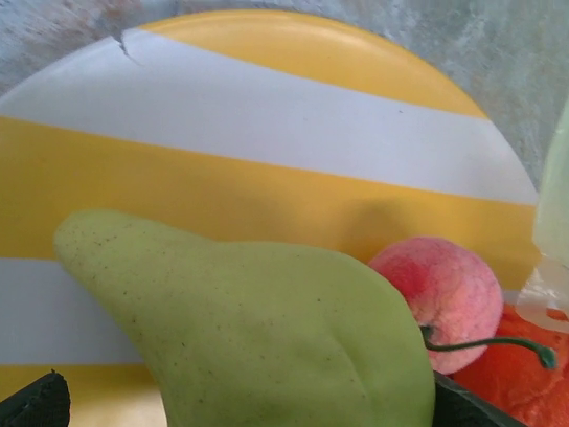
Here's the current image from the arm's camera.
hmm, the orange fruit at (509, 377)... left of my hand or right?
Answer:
For the orange fruit at (509, 377), it's right.
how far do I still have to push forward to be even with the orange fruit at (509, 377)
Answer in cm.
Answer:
Approx. 2.6 centimeters.
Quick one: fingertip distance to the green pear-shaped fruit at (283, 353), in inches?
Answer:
It measures 1.0 inches.
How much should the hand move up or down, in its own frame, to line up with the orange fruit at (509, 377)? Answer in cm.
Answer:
You'd move 2.0 centimeters down.
